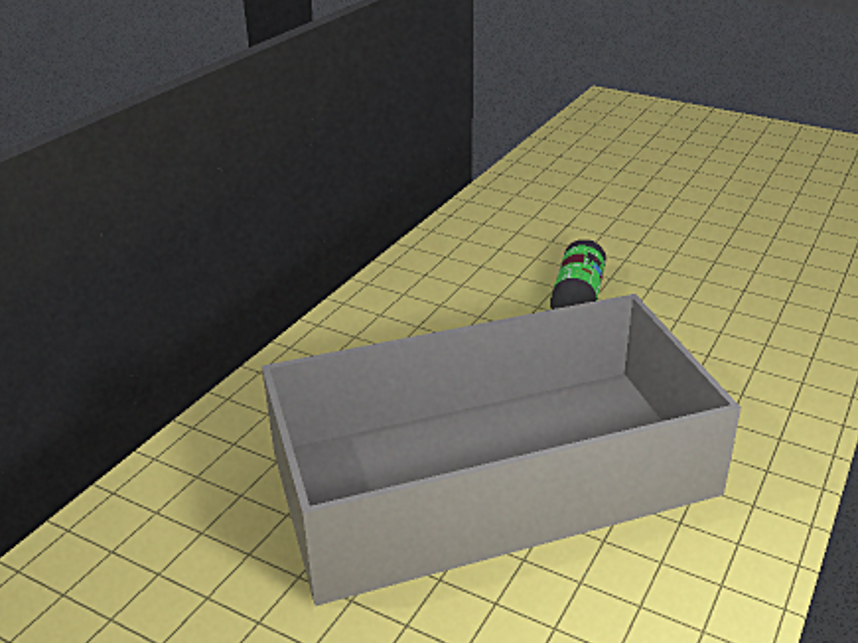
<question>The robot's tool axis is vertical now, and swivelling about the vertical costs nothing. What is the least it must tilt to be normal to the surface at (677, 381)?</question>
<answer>90 degrees</answer>
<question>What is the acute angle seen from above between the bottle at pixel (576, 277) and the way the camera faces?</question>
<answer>16 degrees</answer>
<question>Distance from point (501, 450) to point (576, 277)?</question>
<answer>234 mm</answer>
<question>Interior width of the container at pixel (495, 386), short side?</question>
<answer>162 mm</answer>
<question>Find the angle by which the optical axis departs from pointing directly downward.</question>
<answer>56 degrees</answer>
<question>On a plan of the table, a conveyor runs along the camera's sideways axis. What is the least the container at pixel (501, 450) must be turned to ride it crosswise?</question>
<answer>74 degrees</answer>
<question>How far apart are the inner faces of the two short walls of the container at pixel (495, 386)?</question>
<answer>322 mm</answer>
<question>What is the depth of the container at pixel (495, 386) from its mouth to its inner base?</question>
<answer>85 mm</answer>
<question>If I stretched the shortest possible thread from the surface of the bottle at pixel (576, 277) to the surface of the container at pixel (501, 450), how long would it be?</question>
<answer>52 mm</answer>
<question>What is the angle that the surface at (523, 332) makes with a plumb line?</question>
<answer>0 degrees</answer>
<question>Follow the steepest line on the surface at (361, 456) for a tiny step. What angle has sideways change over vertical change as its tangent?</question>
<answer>90 degrees</answer>
